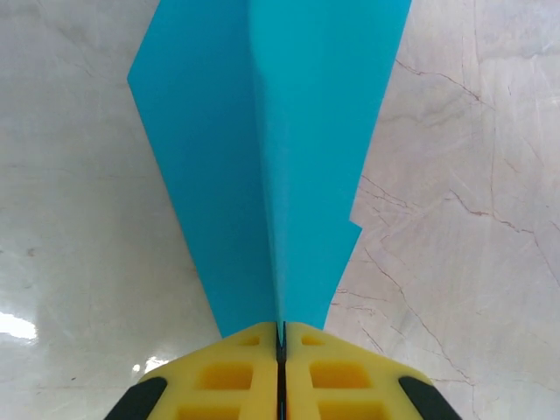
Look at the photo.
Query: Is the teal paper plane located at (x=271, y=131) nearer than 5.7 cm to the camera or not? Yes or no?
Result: No.
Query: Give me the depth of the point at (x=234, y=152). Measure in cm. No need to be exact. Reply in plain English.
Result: The point at (x=234, y=152) sits 11 cm from the camera.
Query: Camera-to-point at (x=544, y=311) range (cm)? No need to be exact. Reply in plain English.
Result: The camera is separated from the point at (x=544, y=311) by 20 cm.
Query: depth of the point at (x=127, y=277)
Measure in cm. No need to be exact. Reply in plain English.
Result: The photo places the point at (x=127, y=277) at a depth of 10 cm.
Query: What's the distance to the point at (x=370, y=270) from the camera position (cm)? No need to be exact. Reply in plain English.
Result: The distance from the camera to the point at (x=370, y=270) is 14 cm.
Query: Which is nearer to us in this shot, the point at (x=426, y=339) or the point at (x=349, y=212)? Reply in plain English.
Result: In this photo, of the point at (x=426, y=339) and the point at (x=349, y=212), the one closer to the camera is the point at (x=349, y=212).
